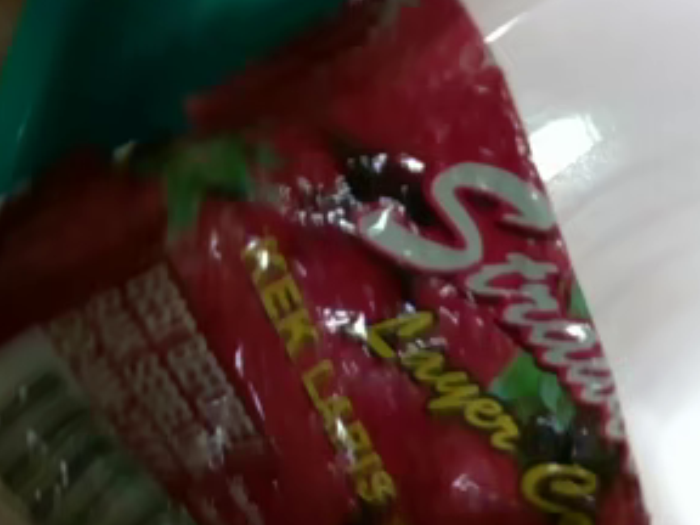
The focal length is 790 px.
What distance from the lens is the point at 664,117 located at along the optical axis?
10.8 cm

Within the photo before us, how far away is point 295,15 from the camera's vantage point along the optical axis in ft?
0.34

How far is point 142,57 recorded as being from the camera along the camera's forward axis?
10.1 cm

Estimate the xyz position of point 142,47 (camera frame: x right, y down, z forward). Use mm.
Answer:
(-25, -26, 101)

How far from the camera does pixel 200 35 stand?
103 millimetres

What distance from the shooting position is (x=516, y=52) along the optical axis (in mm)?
104

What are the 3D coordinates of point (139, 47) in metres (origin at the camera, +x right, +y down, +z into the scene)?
(-0.026, -0.026, 0.101)

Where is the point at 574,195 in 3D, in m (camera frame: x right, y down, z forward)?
(0.031, -0.009, 0.108)

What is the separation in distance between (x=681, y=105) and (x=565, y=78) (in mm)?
18

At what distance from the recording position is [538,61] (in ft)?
0.34

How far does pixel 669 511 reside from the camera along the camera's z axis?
0.408 ft

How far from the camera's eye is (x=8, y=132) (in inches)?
3.87

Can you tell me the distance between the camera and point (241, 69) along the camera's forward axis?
98mm

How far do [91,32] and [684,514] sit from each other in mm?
114

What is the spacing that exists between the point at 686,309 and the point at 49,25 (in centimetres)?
9.5

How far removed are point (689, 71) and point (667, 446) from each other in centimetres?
5.7
